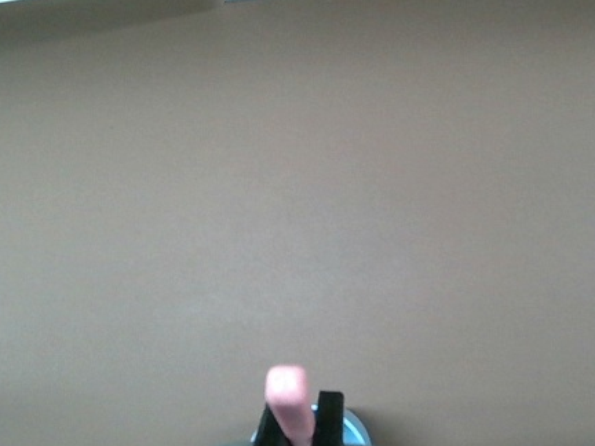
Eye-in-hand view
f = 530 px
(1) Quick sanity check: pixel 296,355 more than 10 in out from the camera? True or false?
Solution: True.
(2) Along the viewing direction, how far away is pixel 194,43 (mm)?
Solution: Roughly 529 mm.
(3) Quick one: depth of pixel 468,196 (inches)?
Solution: Roughly 17.2 in.
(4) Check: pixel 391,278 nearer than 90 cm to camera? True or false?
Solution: True.
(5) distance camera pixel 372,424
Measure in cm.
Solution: Roughly 41.2 cm.
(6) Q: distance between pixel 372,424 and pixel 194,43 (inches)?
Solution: Roughly 15.2 in.
